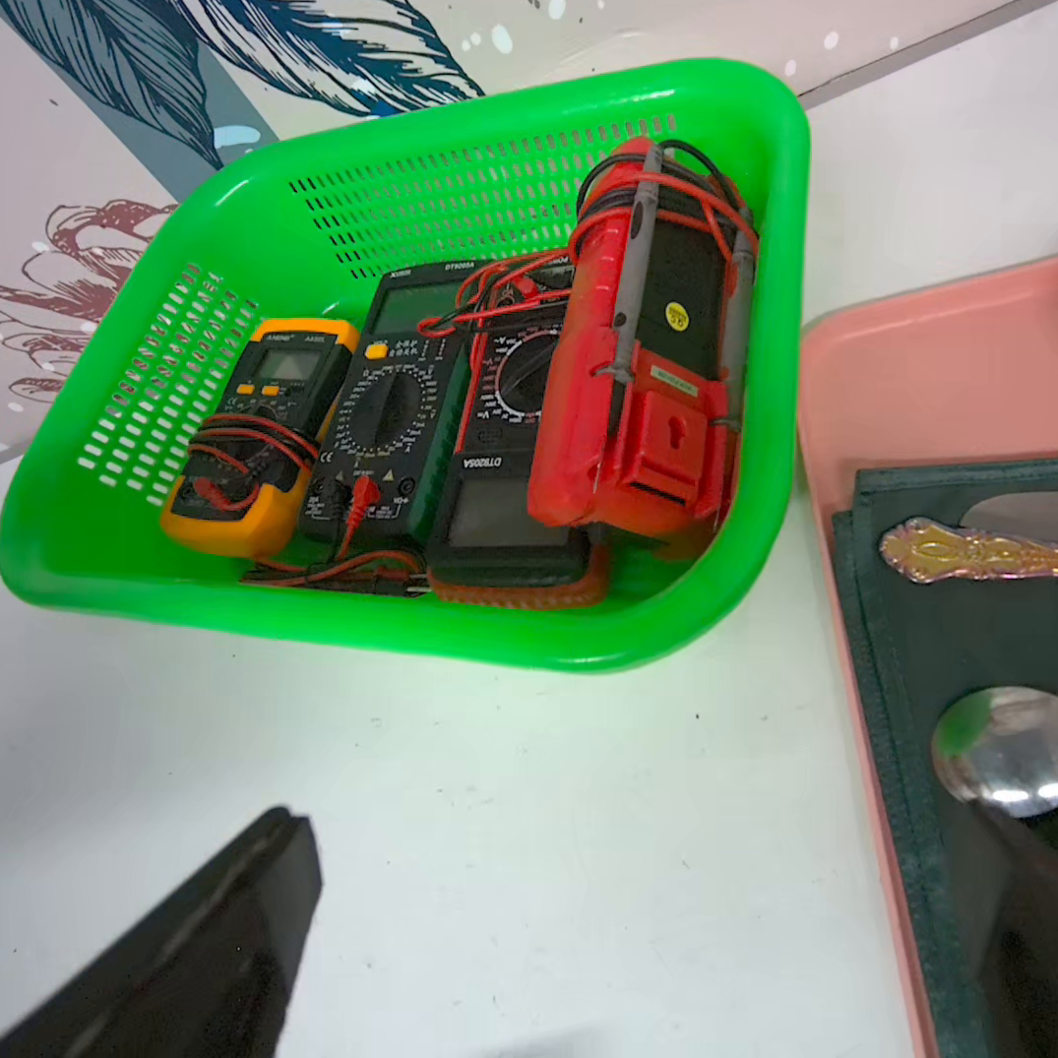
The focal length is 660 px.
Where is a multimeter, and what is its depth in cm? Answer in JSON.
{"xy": [232, 506], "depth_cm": 34.3}
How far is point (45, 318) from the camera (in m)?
0.49
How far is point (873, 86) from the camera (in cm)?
41.4
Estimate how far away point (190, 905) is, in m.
0.08
